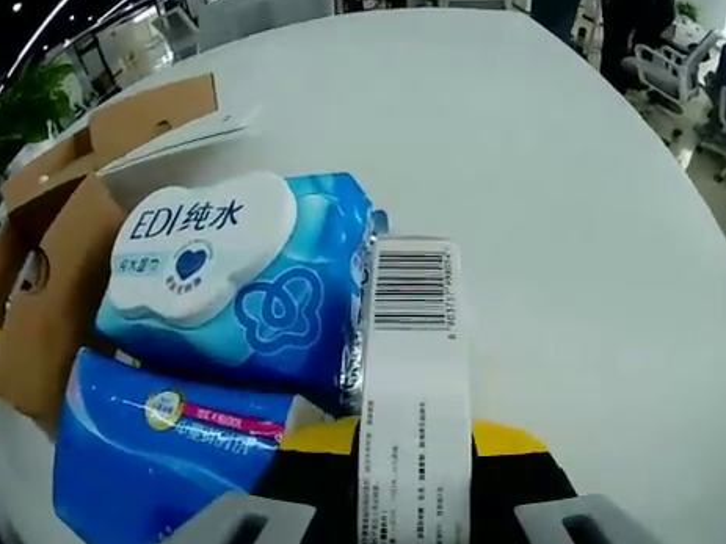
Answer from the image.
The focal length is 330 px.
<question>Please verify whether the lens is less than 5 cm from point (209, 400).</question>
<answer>No.</answer>
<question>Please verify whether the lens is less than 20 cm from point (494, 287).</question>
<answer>Yes.</answer>
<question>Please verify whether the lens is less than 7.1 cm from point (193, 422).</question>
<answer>No.</answer>
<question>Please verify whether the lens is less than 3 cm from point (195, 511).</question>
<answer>No.</answer>
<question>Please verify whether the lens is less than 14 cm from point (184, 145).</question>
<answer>No.</answer>
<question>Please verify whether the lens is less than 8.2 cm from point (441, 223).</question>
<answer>No.</answer>
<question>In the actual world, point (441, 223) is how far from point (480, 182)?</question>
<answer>4.9 cm.</answer>
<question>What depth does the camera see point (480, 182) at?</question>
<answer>21.3 cm.</answer>
